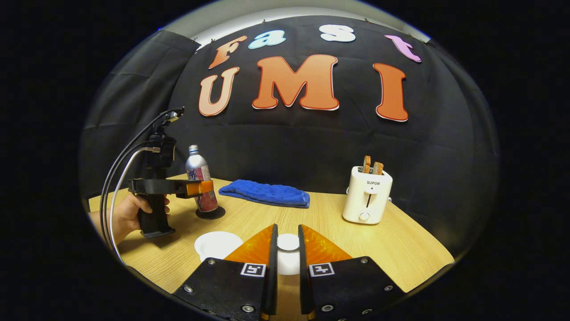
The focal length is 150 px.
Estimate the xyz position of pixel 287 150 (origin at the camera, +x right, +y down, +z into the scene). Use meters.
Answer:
(0.003, -0.064, 0.580)

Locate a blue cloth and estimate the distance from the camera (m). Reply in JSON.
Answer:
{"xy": [266, 194], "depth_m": 0.520}

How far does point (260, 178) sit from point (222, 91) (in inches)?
21.99

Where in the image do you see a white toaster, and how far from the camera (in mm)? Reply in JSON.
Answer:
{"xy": [367, 200], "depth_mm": 311}

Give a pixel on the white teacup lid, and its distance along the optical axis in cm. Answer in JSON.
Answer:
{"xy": [288, 243], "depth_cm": 11.3}

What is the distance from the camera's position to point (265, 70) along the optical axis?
52.5 cm

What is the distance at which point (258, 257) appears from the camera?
0.086 m

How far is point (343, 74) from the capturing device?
1.383 ft

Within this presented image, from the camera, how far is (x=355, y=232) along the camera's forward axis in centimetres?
29.5

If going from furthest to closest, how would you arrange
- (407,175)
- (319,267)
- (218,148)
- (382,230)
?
1. (218,148)
2. (407,175)
3. (382,230)
4. (319,267)

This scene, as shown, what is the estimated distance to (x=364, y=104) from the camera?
0.428 metres

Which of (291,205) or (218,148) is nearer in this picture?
(291,205)

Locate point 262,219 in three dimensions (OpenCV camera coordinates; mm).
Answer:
(-68, 180, 380)

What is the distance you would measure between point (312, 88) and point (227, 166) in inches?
22.29

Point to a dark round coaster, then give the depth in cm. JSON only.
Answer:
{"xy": [218, 214], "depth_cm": 37.1}

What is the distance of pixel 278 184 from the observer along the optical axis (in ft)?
2.067

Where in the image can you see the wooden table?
(401,249)

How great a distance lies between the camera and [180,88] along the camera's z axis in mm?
701

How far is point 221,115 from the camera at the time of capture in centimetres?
62.5

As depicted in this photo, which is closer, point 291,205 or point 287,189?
point 291,205

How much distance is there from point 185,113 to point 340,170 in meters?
0.978

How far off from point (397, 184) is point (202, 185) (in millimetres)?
689
